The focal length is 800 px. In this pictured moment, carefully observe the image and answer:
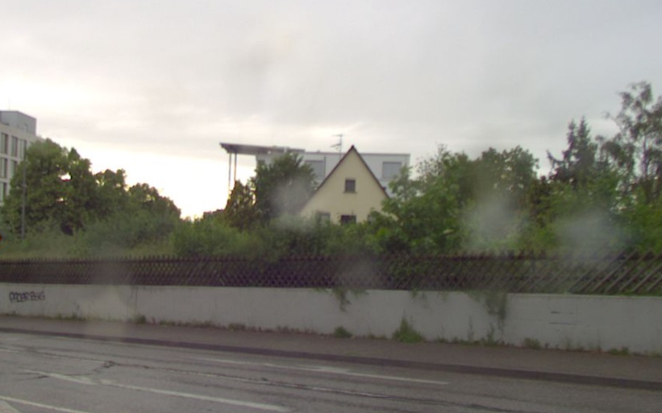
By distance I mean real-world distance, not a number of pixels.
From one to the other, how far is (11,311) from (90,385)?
49.6 ft

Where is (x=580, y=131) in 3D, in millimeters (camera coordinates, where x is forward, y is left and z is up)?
(69704, -19638, 5734)

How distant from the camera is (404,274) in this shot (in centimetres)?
1606

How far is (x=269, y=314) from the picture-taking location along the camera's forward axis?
17682mm

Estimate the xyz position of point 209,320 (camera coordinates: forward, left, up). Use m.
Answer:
(18.71, 2.87, -2.61)

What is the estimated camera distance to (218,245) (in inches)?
813

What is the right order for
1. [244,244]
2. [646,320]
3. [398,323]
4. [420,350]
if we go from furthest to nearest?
[244,244] > [398,323] > [420,350] > [646,320]

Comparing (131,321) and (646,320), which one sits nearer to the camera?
(646,320)

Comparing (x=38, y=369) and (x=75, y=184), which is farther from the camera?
(x=75, y=184)

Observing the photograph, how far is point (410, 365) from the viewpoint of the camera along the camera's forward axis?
42.7ft

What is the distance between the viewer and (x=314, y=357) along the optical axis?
14.0m

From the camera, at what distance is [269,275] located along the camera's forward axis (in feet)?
58.7

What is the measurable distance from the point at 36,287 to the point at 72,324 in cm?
270

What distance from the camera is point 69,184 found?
5516 cm

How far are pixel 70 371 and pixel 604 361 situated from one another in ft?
27.3

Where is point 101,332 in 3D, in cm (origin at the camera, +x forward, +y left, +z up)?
(1867, 553, -294)

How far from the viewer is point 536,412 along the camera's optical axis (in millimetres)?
14315

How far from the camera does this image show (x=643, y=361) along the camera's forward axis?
13.3m

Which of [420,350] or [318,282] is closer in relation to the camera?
[420,350]

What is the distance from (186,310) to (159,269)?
4.76 feet

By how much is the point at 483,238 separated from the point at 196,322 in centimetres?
682

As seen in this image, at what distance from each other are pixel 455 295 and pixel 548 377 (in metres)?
3.75

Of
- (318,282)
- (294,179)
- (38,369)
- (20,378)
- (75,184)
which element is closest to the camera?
(20,378)
